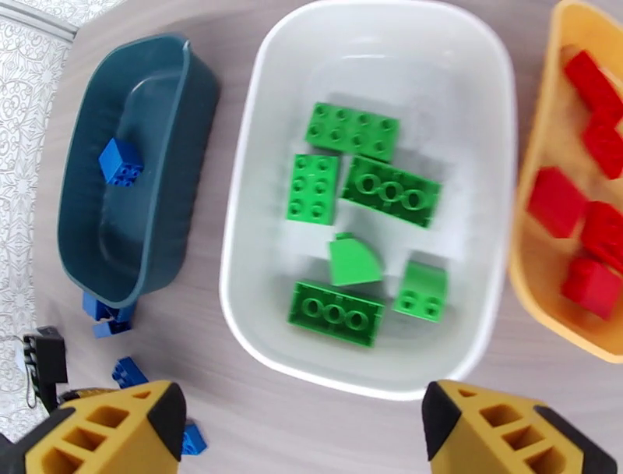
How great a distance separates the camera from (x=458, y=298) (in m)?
0.213

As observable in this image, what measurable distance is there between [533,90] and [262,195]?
0.751 feet

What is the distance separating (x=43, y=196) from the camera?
39.7cm

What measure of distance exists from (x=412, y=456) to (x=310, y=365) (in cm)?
14.2

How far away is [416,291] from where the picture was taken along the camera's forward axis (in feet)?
0.641

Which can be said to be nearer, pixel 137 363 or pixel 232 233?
pixel 232 233

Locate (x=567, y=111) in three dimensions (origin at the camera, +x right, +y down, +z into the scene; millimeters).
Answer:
(204, -101, 177)

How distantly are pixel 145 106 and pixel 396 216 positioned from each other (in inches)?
11.30

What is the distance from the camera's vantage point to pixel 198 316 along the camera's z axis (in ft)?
0.936

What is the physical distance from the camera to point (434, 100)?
21.4cm

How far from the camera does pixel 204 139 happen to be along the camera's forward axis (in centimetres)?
26.5

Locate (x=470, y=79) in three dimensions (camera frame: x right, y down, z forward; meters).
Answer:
(0.118, -0.118, 0.196)

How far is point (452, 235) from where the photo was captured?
0.215m

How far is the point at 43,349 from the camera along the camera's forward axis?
189 millimetres

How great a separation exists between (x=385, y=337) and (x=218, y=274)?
0.486 feet

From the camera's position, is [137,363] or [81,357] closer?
[137,363]

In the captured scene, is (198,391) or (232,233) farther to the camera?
(198,391)
